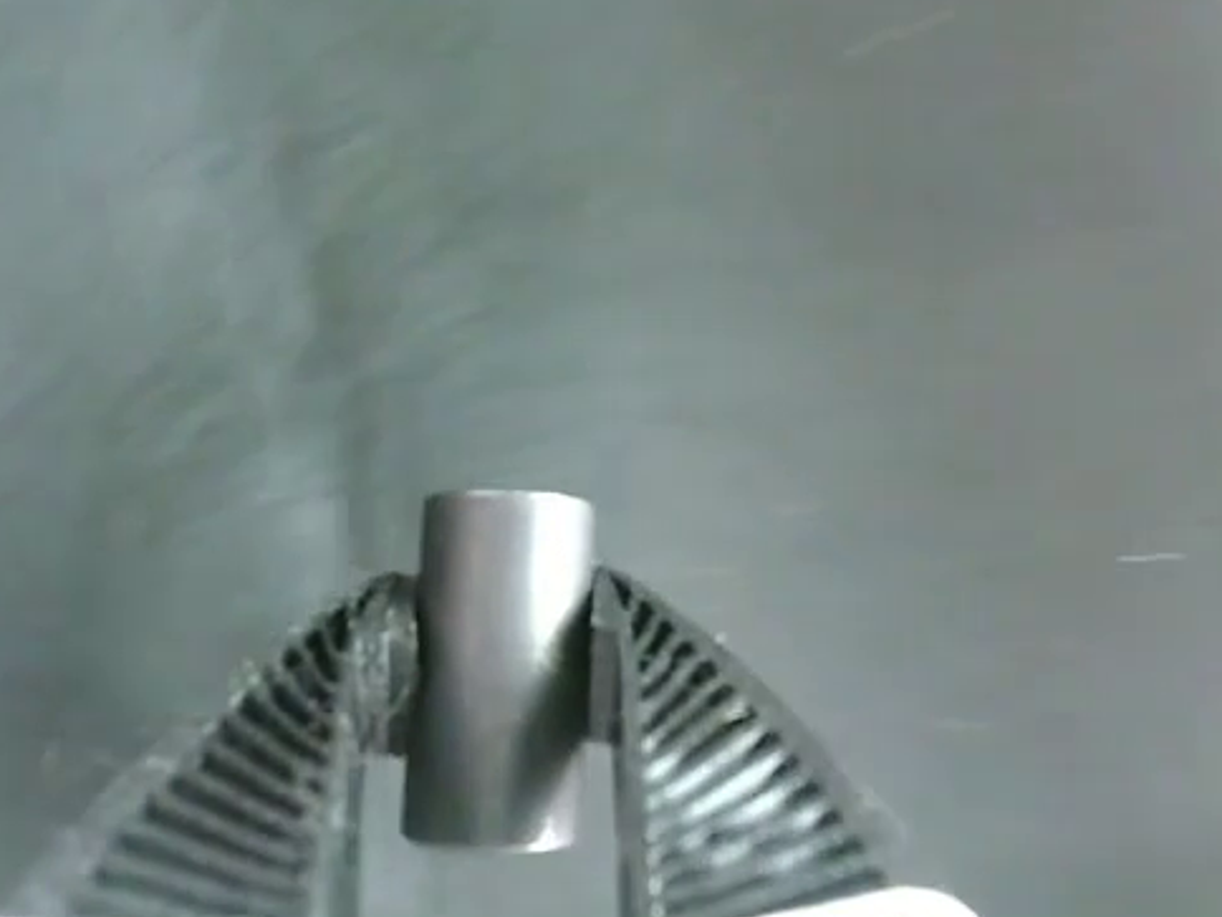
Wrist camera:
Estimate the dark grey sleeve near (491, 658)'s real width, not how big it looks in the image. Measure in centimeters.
roughly 1.9 centimeters
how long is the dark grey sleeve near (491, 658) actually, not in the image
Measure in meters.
roughly 0.037 meters
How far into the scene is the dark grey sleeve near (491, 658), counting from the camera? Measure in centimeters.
roughly 12.3 centimeters
